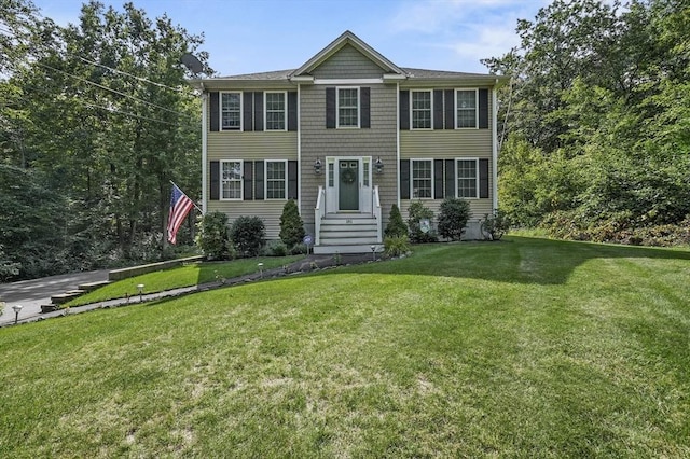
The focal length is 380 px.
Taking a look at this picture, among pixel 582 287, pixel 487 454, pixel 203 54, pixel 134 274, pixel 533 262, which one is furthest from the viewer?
pixel 203 54

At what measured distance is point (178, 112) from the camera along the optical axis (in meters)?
19.6

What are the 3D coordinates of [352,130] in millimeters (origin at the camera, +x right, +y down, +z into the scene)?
(248, -3492, 13430)

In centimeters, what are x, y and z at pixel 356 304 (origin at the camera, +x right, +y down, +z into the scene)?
(15, 100, 506)

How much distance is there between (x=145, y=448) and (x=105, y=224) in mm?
22145

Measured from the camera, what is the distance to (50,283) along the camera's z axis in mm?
11922

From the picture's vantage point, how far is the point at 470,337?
3855 millimetres

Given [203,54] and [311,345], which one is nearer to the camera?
[311,345]

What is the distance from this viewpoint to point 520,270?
6742 mm

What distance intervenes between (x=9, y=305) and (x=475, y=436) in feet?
35.0

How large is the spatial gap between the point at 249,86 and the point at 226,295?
9.69 meters

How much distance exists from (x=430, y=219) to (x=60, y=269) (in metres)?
14.9

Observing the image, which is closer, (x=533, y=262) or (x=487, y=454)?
(x=487, y=454)

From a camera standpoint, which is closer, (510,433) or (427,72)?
(510,433)

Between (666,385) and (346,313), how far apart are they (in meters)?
3.07

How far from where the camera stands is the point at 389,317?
4.52 metres

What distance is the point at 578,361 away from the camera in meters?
3.34

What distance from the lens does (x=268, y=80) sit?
43.4ft

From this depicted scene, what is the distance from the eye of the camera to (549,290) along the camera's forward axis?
5.38 m

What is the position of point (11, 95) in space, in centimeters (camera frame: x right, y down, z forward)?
(-1341, -539, 1525)

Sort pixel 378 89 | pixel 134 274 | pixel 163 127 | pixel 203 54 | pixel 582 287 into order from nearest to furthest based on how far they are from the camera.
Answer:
pixel 582 287
pixel 134 274
pixel 378 89
pixel 163 127
pixel 203 54

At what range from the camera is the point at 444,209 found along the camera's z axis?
41.5ft

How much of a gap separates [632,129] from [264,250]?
1579cm
